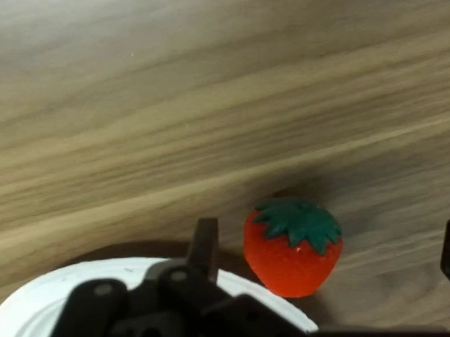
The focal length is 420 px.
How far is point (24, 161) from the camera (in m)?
0.212
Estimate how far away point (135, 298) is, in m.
0.112
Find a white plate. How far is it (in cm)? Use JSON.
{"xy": [22, 321], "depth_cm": 22.8}
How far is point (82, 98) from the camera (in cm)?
19.7
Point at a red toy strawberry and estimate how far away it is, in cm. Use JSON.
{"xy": [293, 241], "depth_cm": 17.7}
